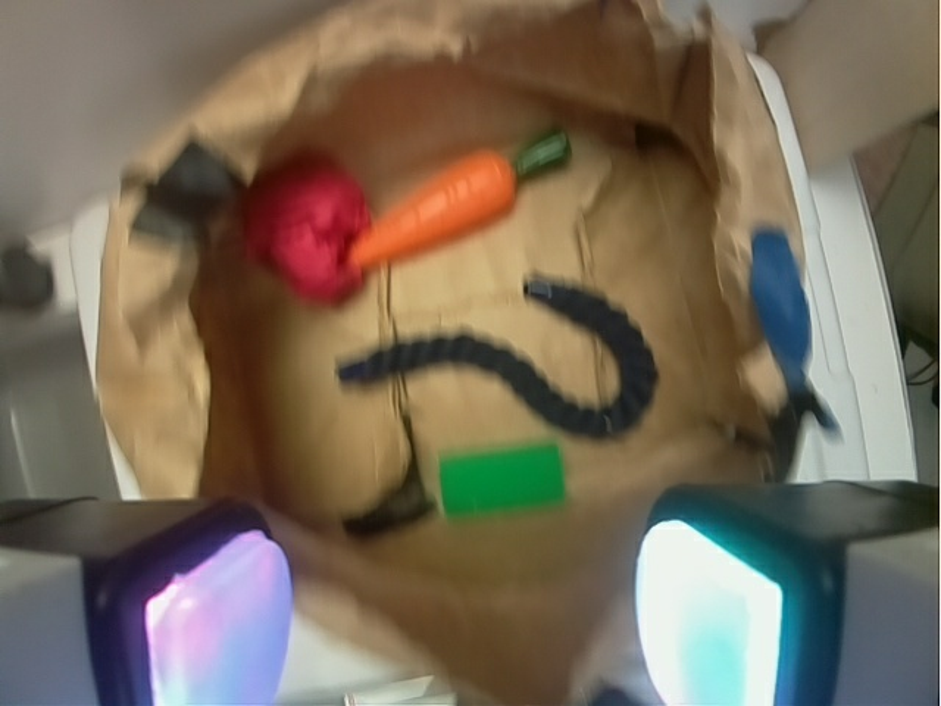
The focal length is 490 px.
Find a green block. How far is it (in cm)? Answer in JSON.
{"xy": [521, 477], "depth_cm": 24.4}
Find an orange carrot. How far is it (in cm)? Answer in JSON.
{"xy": [475, 190], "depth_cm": 23.9}
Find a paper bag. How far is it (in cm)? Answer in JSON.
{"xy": [191, 418], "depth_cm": 16.2}
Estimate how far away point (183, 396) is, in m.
0.164
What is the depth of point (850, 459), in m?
0.259
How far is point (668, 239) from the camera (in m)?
0.258
